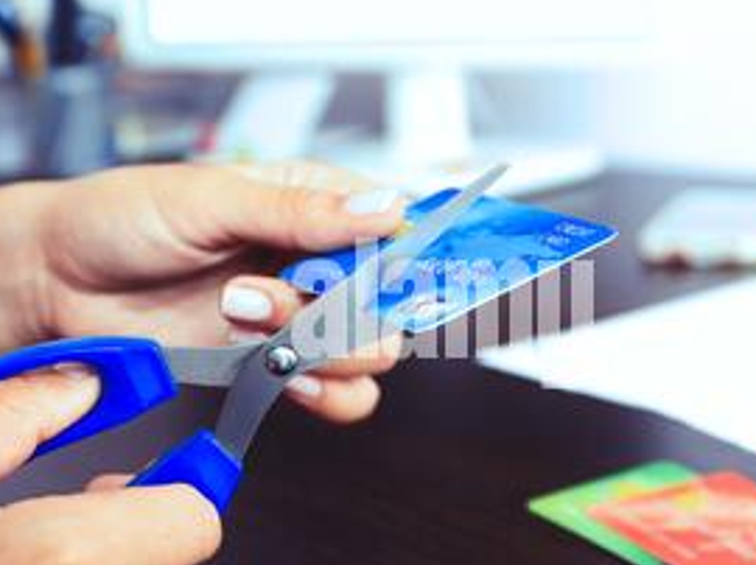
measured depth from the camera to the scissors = 54.0cm
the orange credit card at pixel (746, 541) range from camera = 54.3cm
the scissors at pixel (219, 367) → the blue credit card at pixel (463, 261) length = 7.0cm
